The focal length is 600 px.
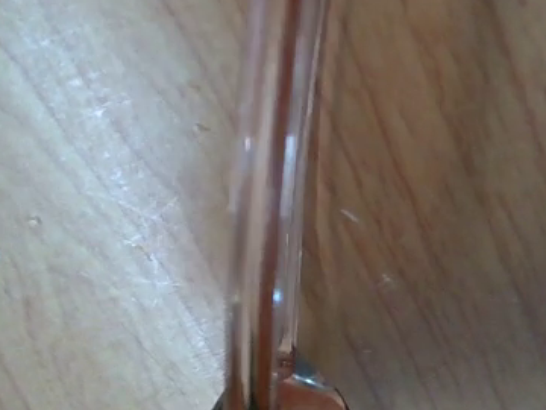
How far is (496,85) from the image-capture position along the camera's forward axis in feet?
0.259

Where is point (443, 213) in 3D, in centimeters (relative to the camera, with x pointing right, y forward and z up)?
(2.5, 8.7, -0.1)

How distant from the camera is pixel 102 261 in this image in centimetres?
9.6

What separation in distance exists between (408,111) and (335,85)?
0.011m

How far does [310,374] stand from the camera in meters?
0.100

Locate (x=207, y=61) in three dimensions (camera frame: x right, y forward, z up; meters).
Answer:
(-0.009, 0.081, 0.020)

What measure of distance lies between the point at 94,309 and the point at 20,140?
0.030 meters

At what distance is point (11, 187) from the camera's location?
0.092m

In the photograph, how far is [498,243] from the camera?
0.288ft

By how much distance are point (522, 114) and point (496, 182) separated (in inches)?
0.40

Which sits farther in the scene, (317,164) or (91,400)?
(91,400)

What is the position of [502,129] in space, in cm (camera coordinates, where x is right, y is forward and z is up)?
(3.1, 8.1, 1.0)

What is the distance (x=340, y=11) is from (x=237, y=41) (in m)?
0.014

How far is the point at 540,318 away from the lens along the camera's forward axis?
0.301ft

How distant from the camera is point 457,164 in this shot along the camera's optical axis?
0.275 ft

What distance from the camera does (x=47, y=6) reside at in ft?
0.265

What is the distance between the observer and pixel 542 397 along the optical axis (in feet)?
0.320

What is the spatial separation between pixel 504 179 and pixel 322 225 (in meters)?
0.027
